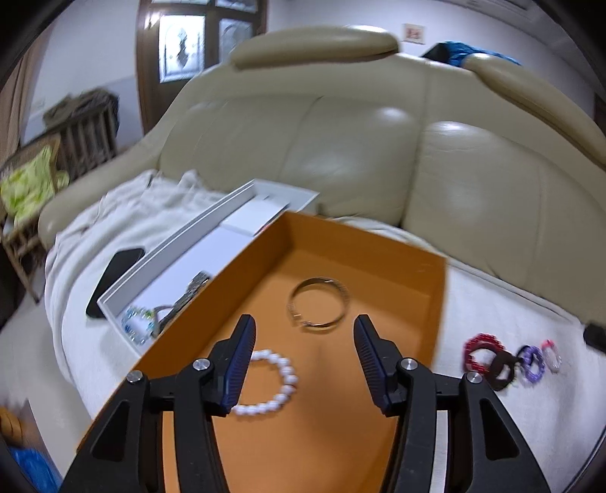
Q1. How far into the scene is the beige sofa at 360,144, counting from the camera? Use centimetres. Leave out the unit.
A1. 38.1

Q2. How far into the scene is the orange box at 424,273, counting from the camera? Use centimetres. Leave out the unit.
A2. 23.3

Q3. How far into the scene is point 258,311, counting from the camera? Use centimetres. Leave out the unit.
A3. 24.4

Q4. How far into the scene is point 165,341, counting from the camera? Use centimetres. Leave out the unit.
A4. 16.4

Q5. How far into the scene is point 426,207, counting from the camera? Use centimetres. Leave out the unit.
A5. 34.9

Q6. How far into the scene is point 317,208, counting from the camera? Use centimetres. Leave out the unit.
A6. 40.7

